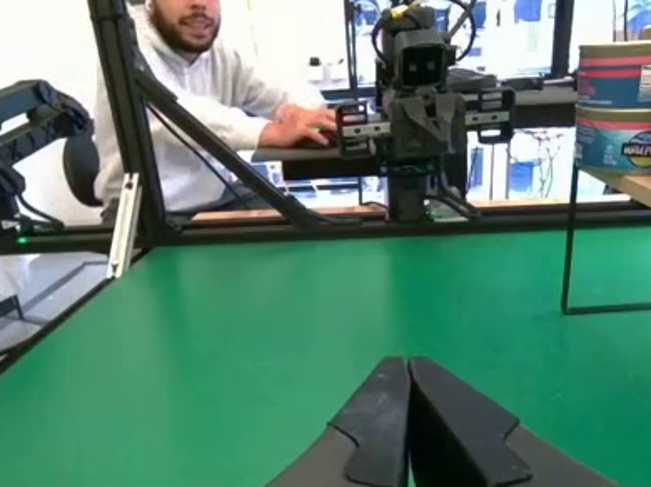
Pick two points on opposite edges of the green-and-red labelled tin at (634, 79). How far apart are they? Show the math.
Physical size: about 4.1 cm
Edge pixels: (634, 42), (634, 107)
Size in pixels = 107 - 42 = 65 px
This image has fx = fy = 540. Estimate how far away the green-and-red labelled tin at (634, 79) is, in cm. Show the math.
Depth = focal length * physical size / size in pixels = 540 * 4.1 / 65 = 34.1 cm
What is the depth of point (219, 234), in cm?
80.1
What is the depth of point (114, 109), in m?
0.760
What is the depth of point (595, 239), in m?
0.712
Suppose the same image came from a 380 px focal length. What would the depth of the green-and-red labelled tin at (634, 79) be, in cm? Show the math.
Depth = focal length * physical size / size in pixels = 380 * 4.1 / 65 = 24.0 cm
